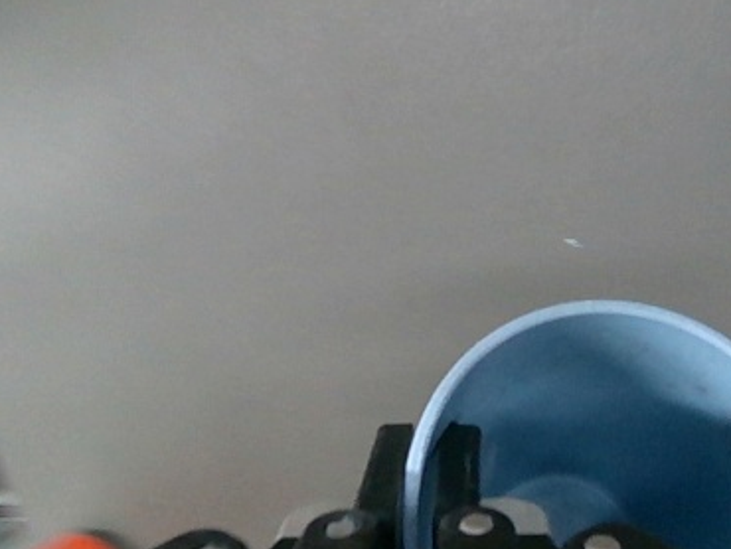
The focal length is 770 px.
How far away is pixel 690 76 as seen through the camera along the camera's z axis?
346 mm

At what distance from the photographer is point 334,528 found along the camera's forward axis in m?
0.125

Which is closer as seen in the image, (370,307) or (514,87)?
(514,87)

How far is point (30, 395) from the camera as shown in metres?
0.909

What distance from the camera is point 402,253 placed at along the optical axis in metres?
0.499

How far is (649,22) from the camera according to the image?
351mm

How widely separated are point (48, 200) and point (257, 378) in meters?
0.290

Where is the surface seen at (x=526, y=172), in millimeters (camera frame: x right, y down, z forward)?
(91, -57, 422)

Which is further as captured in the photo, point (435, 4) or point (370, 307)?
point (370, 307)

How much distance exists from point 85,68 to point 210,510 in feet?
1.328

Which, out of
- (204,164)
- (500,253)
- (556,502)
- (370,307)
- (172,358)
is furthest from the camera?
(172,358)

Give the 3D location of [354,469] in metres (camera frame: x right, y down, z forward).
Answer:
(-0.006, 0.145, 0.593)

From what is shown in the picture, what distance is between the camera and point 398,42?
45.1 centimetres

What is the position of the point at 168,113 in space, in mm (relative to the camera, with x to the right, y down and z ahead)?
(-150, -125, 611)

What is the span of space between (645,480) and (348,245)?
0.351 metres

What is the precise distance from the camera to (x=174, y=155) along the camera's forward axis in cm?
62.1

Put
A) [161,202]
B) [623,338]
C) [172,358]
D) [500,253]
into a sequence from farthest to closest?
[172,358]
[161,202]
[500,253]
[623,338]

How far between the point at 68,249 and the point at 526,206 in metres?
0.500

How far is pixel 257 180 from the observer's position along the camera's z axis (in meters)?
0.568

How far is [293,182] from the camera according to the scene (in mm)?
544

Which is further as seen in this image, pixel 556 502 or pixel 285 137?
pixel 285 137

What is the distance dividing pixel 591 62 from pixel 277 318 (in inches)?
12.59

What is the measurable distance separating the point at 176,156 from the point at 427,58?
0.843ft
